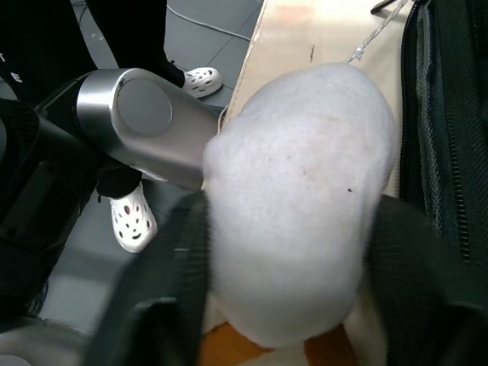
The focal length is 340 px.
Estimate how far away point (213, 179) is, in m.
0.082
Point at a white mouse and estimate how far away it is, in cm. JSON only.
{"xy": [297, 168], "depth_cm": 7.6}
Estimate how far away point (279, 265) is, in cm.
7.1
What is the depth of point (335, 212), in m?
0.074
